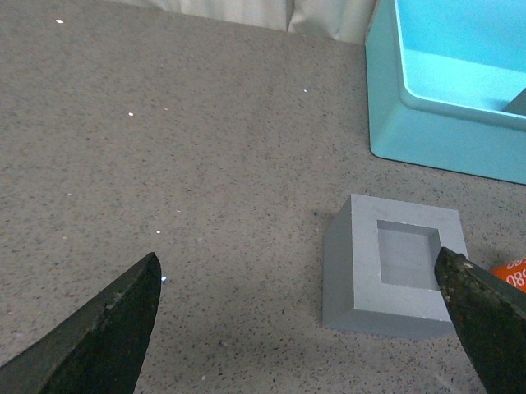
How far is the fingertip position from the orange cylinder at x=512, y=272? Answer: 287 mm
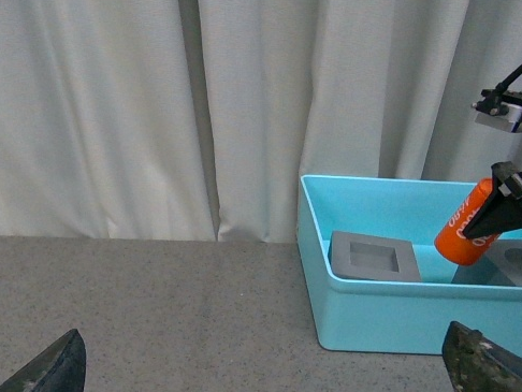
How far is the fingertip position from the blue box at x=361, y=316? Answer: 346 mm
